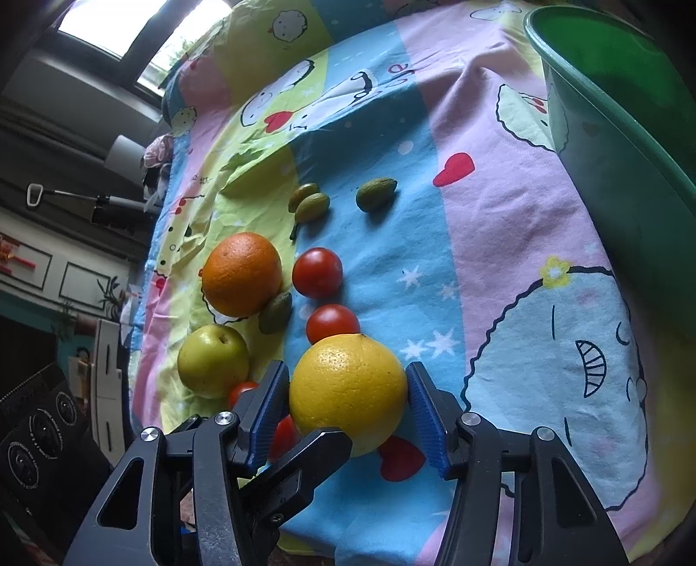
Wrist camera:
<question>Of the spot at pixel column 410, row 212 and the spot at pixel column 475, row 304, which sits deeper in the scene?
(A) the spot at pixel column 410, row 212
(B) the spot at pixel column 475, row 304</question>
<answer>A</answer>
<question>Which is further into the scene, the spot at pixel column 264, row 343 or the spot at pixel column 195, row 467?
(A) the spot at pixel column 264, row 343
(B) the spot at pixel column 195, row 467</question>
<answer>A</answer>
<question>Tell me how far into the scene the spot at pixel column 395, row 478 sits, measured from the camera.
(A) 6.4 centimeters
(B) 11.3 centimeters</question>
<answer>B</answer>
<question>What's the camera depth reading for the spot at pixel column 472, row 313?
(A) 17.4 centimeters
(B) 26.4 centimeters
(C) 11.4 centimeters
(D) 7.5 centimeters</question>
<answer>C</answer>
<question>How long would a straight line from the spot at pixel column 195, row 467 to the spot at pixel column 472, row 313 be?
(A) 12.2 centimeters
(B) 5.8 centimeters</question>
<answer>A</answer>
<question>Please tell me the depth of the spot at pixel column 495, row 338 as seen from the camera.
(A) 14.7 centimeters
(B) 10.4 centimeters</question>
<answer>B</answer>
